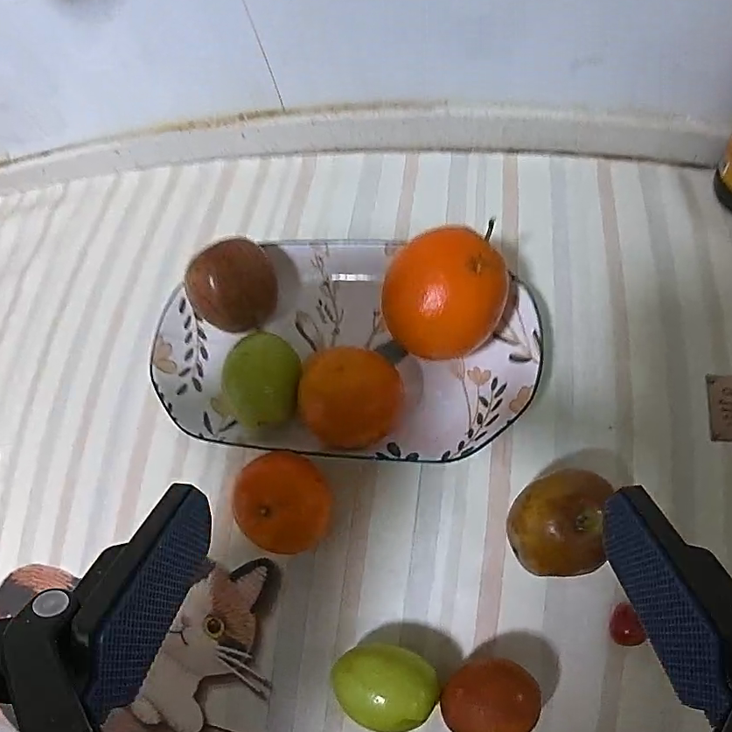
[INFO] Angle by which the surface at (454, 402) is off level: 7 deg
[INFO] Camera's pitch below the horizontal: 64 deg
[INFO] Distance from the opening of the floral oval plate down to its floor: 20mm
